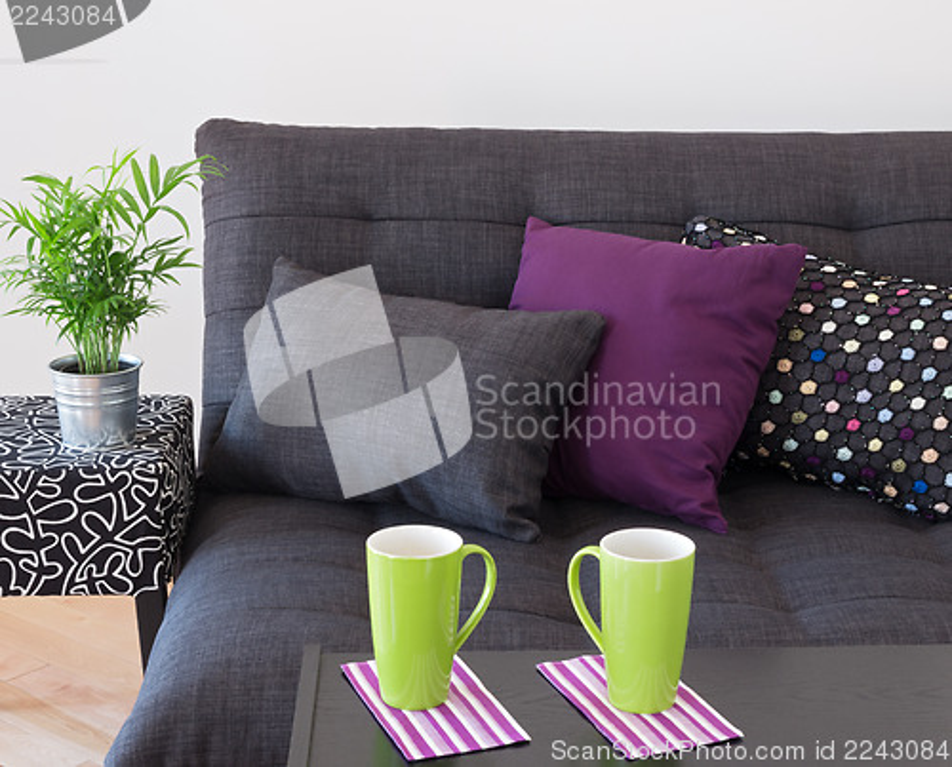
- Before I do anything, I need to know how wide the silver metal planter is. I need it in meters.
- 0.13 meters
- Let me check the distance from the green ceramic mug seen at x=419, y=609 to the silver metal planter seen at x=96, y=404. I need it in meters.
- 0.82 meters
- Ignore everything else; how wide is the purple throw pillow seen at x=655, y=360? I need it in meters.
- 0.35 meters
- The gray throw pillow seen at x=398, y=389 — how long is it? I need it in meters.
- 0.42 meters
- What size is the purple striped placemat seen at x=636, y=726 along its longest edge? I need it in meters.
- 0.19 meters
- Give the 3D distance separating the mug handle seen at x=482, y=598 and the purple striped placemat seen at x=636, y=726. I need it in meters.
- 0.19 meters
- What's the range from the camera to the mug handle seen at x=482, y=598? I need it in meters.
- 1.77 meters
